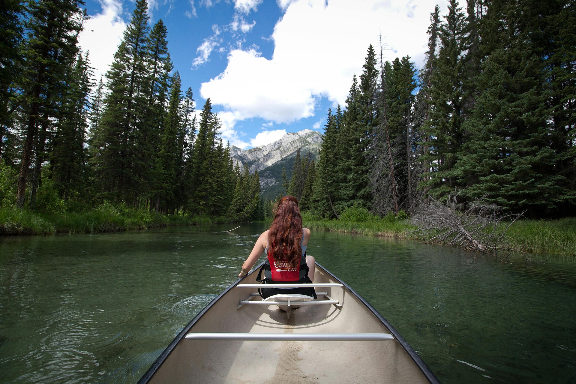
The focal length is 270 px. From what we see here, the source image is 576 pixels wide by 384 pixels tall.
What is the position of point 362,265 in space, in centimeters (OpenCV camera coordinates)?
(221, 217, 799)

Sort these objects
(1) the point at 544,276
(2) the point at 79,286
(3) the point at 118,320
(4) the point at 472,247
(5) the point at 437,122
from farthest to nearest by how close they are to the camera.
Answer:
(5) the point at 437,122, (4) the point at 472,247, (1) the point at 544,276, (2) the point at 79,286, (3) the point at 118,320

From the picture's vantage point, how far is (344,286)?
343 centimetres

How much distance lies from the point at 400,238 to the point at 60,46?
2085 centimetres

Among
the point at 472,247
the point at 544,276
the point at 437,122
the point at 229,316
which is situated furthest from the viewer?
the point at 437,122

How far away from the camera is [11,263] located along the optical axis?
641cm

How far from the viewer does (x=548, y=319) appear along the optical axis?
3965mm

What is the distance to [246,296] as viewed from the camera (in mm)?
3906

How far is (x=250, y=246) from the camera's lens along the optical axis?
1301 cm

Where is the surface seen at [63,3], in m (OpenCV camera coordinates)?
(-11.16, -9.37, 13.45)

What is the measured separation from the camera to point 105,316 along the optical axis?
377 centimetres

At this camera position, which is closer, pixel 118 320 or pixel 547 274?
pixel 118 320

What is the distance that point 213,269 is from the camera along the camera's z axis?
23.0 ft

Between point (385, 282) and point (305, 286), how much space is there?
3.60 m

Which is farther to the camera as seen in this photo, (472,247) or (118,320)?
(472,247)

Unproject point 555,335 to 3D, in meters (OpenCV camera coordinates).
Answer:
(3.38, 1.82, 3.43)

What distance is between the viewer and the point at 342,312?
327cm

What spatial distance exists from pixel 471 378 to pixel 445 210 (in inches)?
394

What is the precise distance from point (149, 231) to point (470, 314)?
19546 millimetres

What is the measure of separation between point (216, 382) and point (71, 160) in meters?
22.1

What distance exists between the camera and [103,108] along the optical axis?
21.4 m

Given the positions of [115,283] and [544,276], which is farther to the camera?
[544,276]

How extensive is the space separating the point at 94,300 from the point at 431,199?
756 inches
